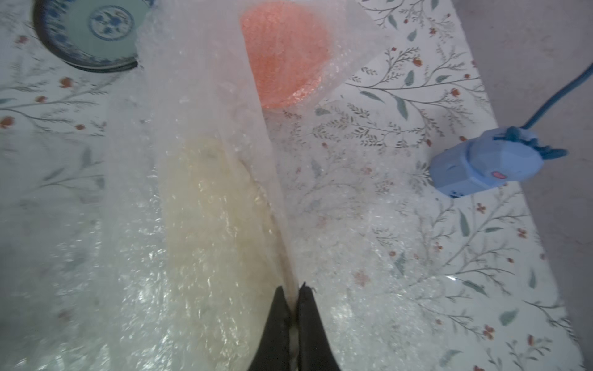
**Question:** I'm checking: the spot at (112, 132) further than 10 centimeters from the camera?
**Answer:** Yes.

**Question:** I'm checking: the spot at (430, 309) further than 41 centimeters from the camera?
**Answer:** No.

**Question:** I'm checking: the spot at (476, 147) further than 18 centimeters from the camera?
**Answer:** Yes.

